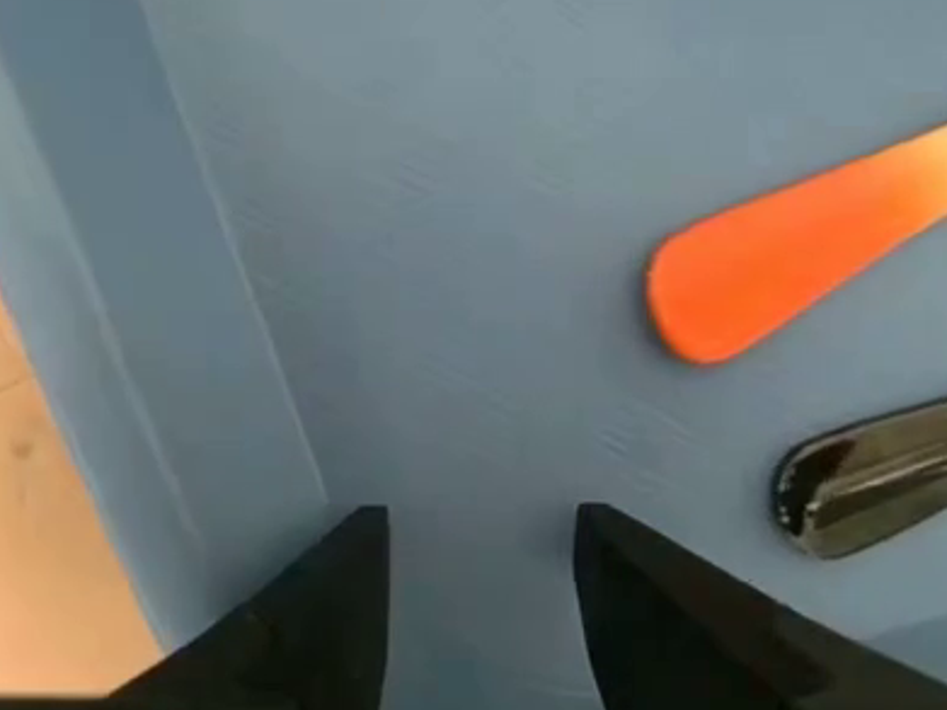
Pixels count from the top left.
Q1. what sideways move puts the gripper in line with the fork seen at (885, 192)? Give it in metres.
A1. 0.049 to the right

